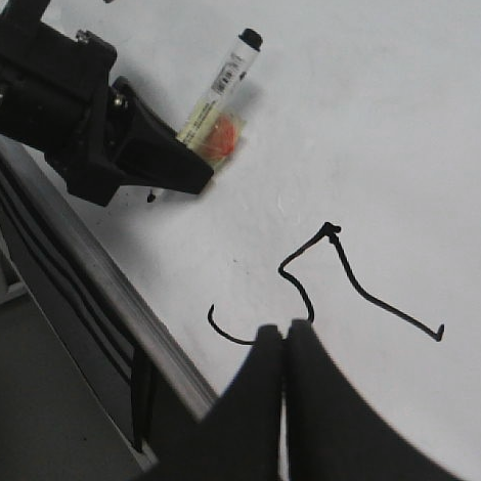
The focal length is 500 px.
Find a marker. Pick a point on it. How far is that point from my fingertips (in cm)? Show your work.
Where the fingertips would meet: pixel (290, 360), depth ≈ 11.7 cm
Marker: pixel (209, 107), depth ≈ 32.3 cm
Forward = object depth - fingertip depth = 32.3 - 11.7 = 20.6 cm
Right of the fingertips ≈ -5.1 cm
Down from the fingertips ≈ -10.7 cm
Straight-line distance = √(forward² + right² + down²) = √(20.6² + (-5.1)² + (-10.7)²) = 23.8 cm
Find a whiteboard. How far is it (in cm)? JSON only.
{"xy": [432, 123], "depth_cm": 28.6}
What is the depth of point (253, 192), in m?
0.325
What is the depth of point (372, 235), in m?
0.287
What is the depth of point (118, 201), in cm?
37.0
